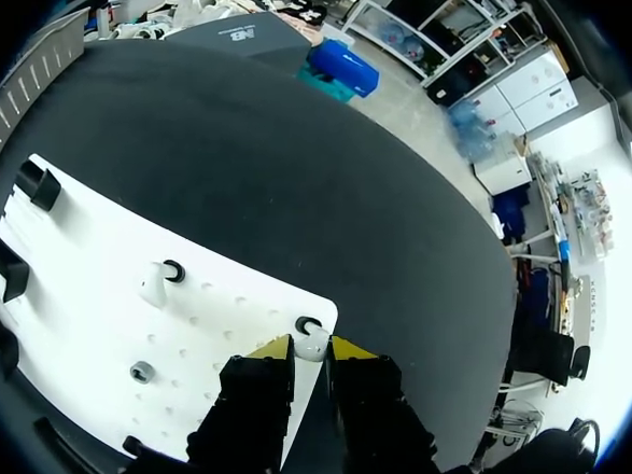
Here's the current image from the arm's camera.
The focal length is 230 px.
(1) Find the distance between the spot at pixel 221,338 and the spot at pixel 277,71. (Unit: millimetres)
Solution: Best guess: 240 millimetres.
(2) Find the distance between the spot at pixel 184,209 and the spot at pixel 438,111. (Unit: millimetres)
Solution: Best guess: 2882 millimetres.
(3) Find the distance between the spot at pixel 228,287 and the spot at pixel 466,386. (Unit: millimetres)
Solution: Best guess: 294 millimetres.
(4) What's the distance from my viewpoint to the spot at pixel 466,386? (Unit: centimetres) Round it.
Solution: The spot at pixel 466,386 sits about 19 centimetres away.
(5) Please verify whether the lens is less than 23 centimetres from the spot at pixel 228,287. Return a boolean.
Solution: True
